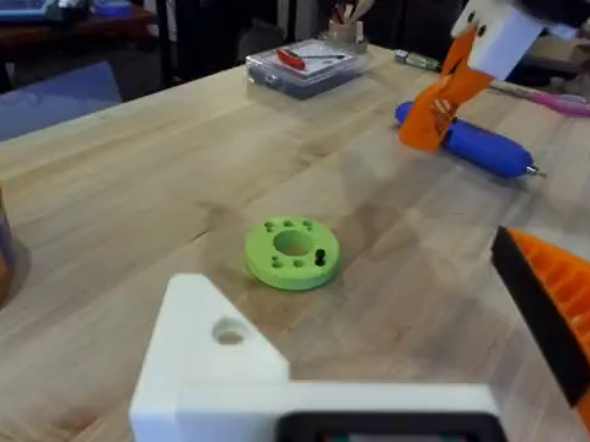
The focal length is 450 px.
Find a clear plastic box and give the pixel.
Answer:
(301, 68)

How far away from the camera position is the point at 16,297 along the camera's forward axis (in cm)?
36.4

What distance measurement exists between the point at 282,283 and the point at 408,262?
13.3cm

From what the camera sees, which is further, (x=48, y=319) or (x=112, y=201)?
(x=112, y=201)

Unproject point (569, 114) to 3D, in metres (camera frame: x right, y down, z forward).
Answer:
(0.480, -0.186, 0.793)

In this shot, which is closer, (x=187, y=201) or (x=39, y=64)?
(x=187, y=201)

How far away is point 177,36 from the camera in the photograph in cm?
271.8

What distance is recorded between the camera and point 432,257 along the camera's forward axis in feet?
1.478

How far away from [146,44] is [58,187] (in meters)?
3.523

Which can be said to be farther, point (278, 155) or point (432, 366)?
point (278, 155)

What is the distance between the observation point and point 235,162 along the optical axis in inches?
22.37

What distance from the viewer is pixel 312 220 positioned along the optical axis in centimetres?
44.9

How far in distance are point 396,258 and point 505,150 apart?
242 millimetres

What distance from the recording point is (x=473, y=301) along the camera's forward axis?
0.406 metres

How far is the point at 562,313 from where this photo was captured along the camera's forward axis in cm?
12.8

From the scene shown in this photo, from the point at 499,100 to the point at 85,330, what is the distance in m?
0.780

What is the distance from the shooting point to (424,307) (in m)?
0.394

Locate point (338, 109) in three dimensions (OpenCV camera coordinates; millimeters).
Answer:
(71, -180, 728)
